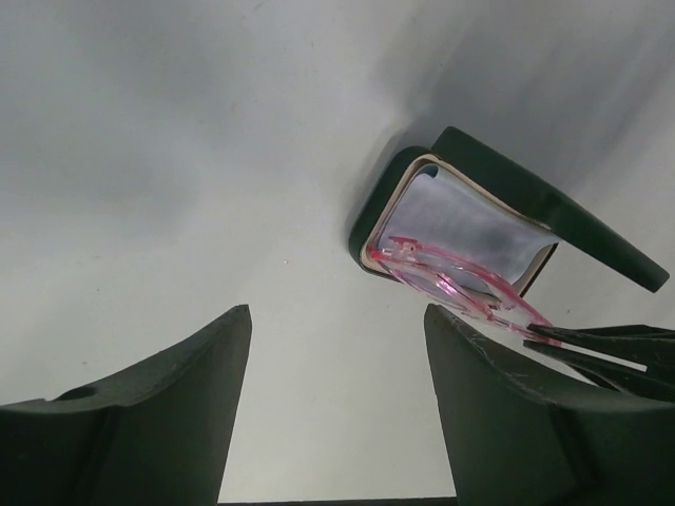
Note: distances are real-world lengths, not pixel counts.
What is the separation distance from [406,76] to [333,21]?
4.3 centimetres

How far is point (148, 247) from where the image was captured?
16.8 cm

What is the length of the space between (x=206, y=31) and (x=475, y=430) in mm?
148

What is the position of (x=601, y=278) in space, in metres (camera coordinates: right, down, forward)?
(0.246, 0.021, 0.386)

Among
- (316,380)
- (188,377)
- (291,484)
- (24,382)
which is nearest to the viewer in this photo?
(188,377)

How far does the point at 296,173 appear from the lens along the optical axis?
0.184 m

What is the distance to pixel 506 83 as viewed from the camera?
0.710ft

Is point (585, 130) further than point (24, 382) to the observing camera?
Yes

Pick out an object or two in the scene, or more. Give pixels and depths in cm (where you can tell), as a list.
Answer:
- cloth (464,216): 24.7 cm
- case (548,206): 14.7 cm
- sunglasses (464,290)

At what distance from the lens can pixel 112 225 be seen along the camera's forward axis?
0.157m

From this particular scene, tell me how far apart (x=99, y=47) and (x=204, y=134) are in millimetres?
42

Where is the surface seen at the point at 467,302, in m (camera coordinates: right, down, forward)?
(0.072, 0.026, 0.234)

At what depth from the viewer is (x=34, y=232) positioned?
146 mm

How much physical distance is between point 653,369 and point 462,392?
179 millimetres

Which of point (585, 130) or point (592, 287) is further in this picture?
point (592, 287)

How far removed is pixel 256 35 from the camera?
14.9cm

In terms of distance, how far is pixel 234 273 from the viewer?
194mm

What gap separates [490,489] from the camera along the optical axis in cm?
8.4
